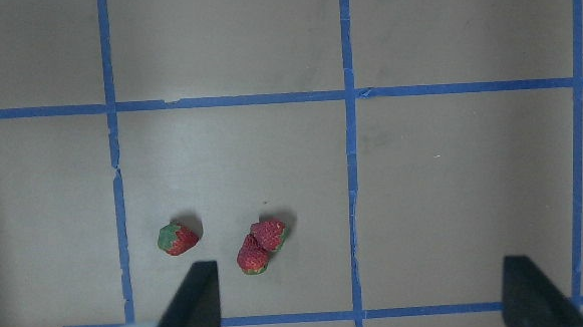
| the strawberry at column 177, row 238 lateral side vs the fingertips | Left |
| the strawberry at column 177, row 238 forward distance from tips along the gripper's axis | 290 mm |
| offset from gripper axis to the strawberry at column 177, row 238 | 159 mm left and 109 mm down |
